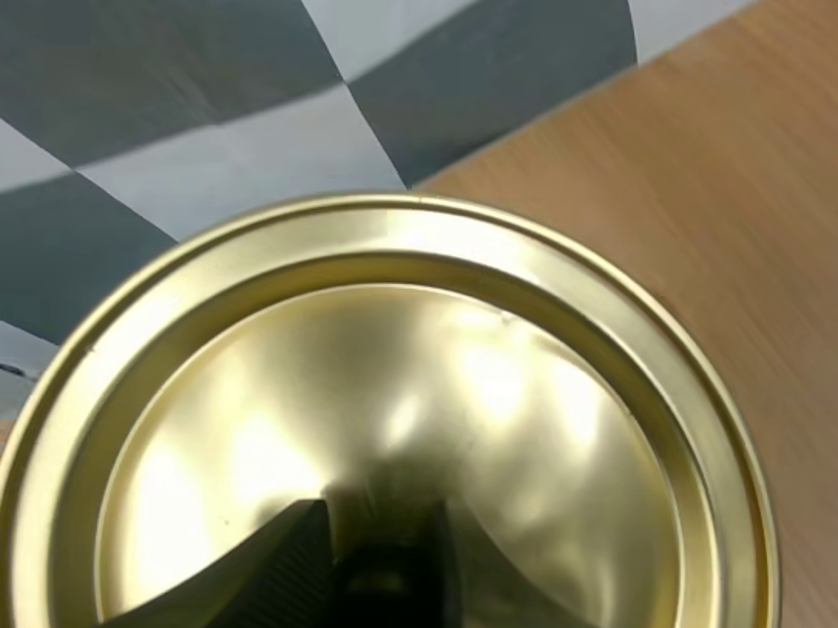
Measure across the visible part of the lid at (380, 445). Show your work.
Actual span: about 17.1 cm
Edge pixels: (25, 409), (762, 485)
Apparent span = sqrt((762 - 25)^2 + (485 - 409)^2) = 741 px
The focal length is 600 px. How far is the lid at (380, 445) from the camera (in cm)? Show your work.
Distance = focal length * actual span / apparent span = 600 * 17.1 / 741 = 13.8 cm
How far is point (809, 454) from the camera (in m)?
0.257
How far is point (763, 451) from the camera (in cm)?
26.3
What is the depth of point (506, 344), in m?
0.149
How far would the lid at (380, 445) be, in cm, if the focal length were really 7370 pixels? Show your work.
Distance = focal length * actual span / apparent span = 7370 * 17.1 / 741 = 170.1 cm
